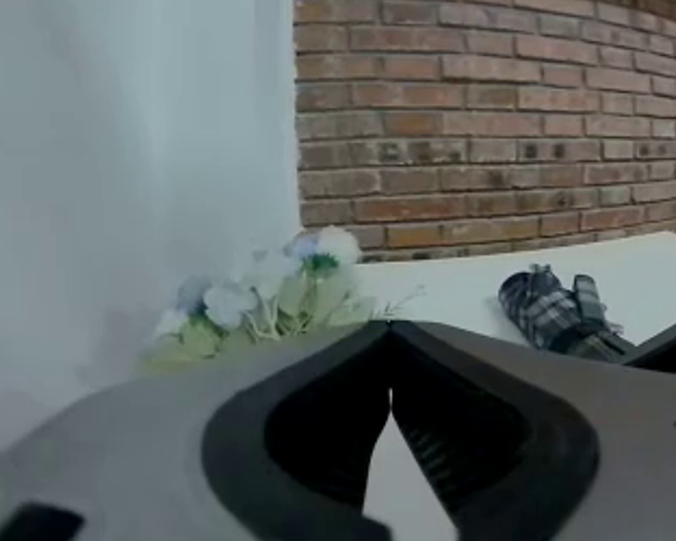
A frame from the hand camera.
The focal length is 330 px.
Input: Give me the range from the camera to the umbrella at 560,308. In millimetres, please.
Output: about 247 millimetres
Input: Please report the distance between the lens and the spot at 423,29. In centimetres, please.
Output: about 50.3 centimetres
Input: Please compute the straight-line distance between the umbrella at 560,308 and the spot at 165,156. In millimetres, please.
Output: about 507 millimetres
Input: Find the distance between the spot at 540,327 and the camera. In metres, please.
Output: about 0.258 metres
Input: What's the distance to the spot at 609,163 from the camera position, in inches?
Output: about 23.7 inches
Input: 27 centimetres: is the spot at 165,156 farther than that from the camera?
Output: yes
